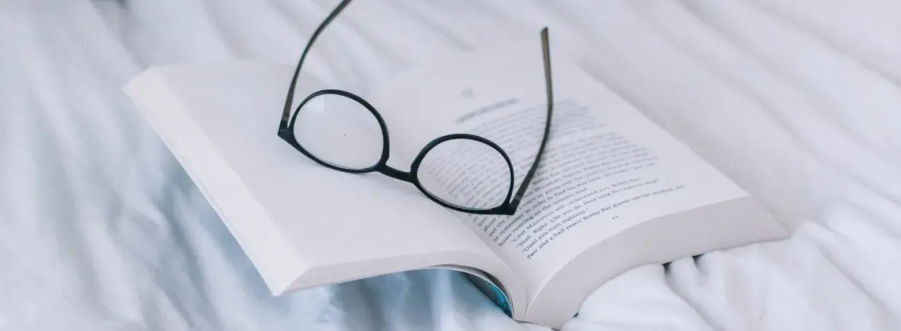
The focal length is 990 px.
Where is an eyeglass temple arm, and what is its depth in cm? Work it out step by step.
Location: (547, 124)
Edges: (518, 206), (547, 29)
Apparent span = √((547 - 518)² + (206 - 29)²) = 179 px
Actual span ≈ 10.9 cm
Distance = focal length × actual span / apparent span = 990 × 10.9 / 179 = 60.3 cm
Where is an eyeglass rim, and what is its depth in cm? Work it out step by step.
Location: (415, 160)
Edges: (291, 117), (511, 191)
Apparent span = √((511 - 291)² + (191 - 117)²) = 232 px
Actual span ≈ 11.5 cm
Distance = focal length × actual span / apparent span = 990 × 11.5 / 232 = 49.1 cm
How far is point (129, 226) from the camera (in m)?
0.511
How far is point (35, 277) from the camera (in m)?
0.466
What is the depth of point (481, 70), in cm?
63.0
